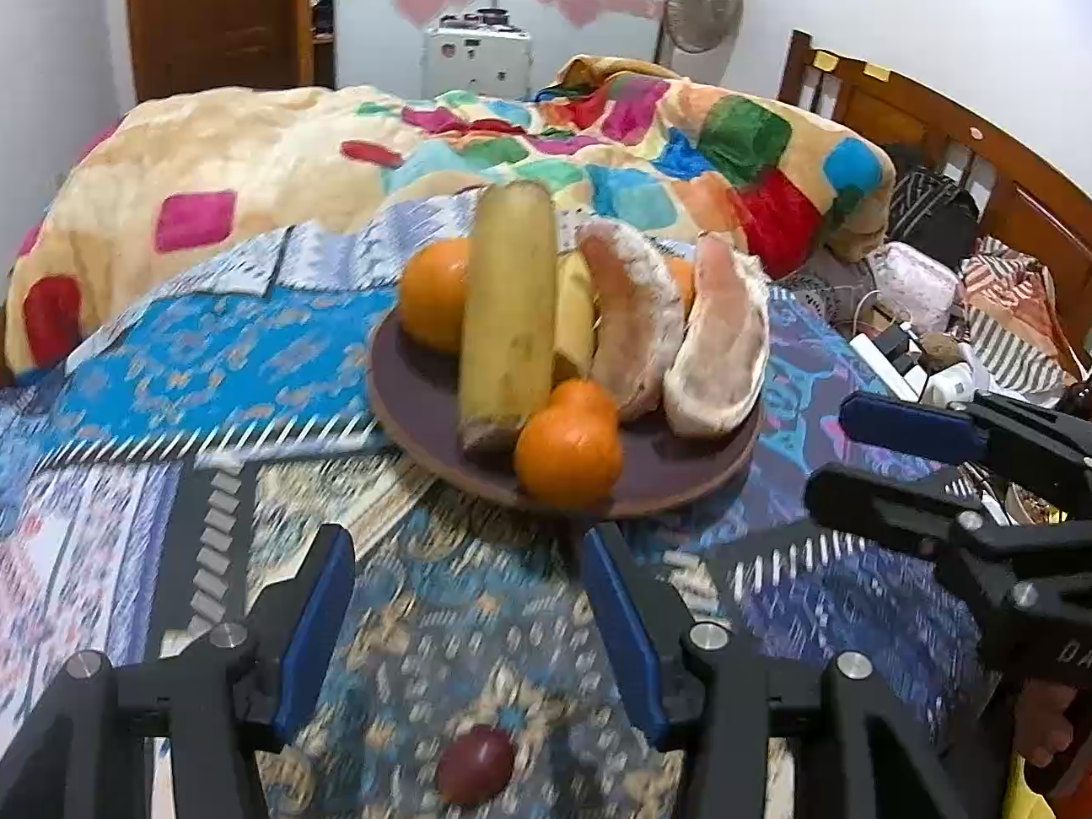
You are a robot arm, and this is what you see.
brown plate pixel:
column 680, row 489
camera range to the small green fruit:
Small green fruit not visible.
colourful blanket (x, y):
column 385, row 156
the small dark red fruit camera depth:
0.118 m.
